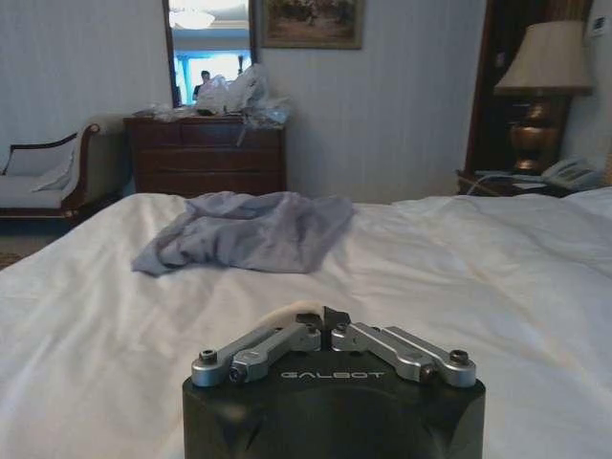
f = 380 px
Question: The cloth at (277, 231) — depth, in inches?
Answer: 35.1 in.

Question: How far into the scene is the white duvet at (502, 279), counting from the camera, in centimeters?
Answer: 71.6 cm.

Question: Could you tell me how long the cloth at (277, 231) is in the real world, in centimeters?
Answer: 48.9 cm.

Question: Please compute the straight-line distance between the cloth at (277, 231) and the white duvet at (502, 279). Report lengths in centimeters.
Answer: 48.4 cm.

